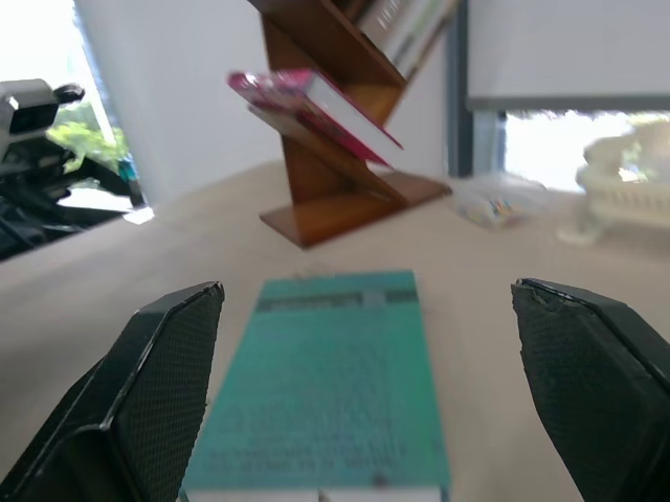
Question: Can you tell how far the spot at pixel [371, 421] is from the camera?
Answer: 27.1 centimetres

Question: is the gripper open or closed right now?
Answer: it's open.

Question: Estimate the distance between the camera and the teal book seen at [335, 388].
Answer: 30.3 centimetres

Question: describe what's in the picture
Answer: a book lies on a pale table between two black gripper fingers, with a wooden book stand, a clear bag and a white basket-like dish behind it.

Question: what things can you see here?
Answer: books, a wooden book stand, a clear plastic bag, a white basket-like dish, a black device

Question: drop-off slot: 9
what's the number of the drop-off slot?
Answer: slot 9

